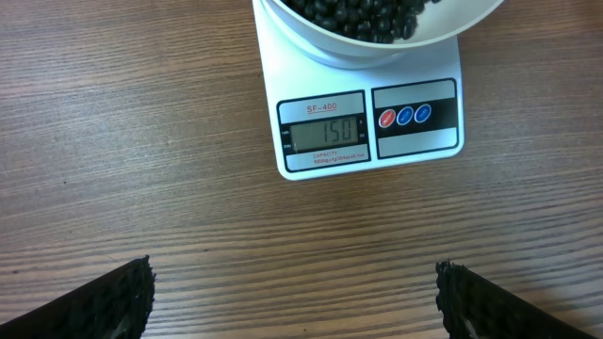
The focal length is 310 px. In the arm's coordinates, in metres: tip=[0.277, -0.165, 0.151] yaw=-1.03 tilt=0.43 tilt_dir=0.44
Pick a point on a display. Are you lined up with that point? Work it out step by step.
Display: pixel (327, 133)
Going straight down, the gripper lands at: (292, 204)
Offset right in the image ~ 0.026 m
Offset up in the image ~ 0.059 m
Image right, in the arm's axes = (cos(yaw), sin(yaw)) = (cos(-1.03), sin(-1.03)) = (0.515, -0.857)
Image up, in the arm's axes = (-sin(yaw), cos(yaw)) = (0.857, 0.515)
Move = offset right * image right + offset up * image up = 0.026 * (0.515, -0.857) + 0.059 * (0.857, 0.515) = (0.064, 0.008) m
New position = tip + move = (0.277, -0.165) + (0.064, 0.008) = (0.341, -0.157) m
Distance to move = sqrt(0.064**2 + 0.008**2) = 0.064 m
Lined up (within 0.02 m)? 0.064 >= 0.02, so no
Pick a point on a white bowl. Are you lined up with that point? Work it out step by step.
White bowl: pixel (450, 15)
Going straight down, the gripper lands at: (292, 204)
Offset right in the image ~ 0.095 m
Offset up in the image ~ 0.127 m
Image right, in the arm's axes = (cos(yaw), sin(yaw)) = (cos(-1.03), sin(-1.03)) = (0.515, -0.857)
Image up, in the arm's axes = (-sin(yaw), cos(yaw)) = (0.857, 0.515)
Move = offset right * image right + offset up * image up = 0.095 * (0.515, -0.857) + 0.127 * (0.857, 0.515) = (0.158, -0.016) m
New position = tip + move = (0.277, -0.165) + (0.158, -0.016) = (0.435, -0.181) m
Distance to move = sqrt(0.158**2 + (-0.016)**2) = 0.159 m
Lined up (within 0.02 m)? 0.159 >= 0.02, so no
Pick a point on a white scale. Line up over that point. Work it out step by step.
White scale: pixel (361, 119)
Going straight down, the gripper lands at: (292, 204)
Offset right in the image ~ 0.053 m
Offset up in the image ~ 0.070 m
Image right, in the arm's axes = (cos(yaw), sin(yaw)) = (cos(-1.03), sin(-1.03)) = (0.515, -0.857)
Image up, in the arm's axes = (-sin(yaw), cos(yaw)) = (0.857, 0.515)
Move = offset right * image right + offset up * image up = 0.053 * (0.515, -0.857) + 0.070 * (0.857, 0.515) = (0.087, -0.009) m
New position = tip + move = (0.277, -0.165) + (0.087, -0.009) = (0.364, -0.174) m
Distance to move = sqrt(0.087**2 + (-0.009)**2) = 0.087 m
Lined up already (within 0.02 m)? 0.087 >= 0.02, so no
